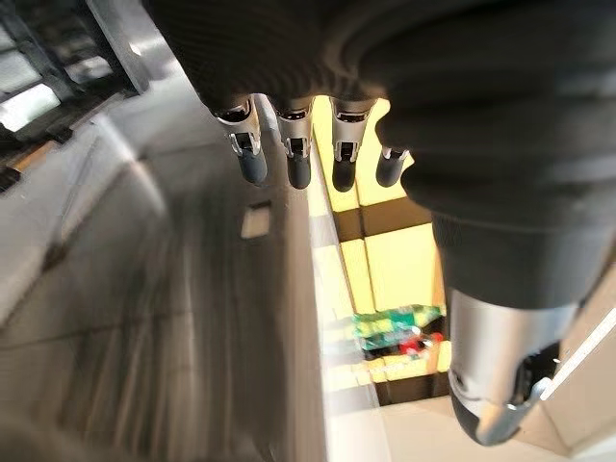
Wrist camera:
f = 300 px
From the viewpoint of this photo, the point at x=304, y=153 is 0.16 m away.
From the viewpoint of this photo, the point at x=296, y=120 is 0.14 m away.
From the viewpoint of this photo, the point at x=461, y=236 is 0.07 m away.
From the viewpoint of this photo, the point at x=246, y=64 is 0.08 m away.
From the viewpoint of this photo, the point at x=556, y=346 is 0.07 m away.
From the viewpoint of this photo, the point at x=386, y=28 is 0.05 m away.
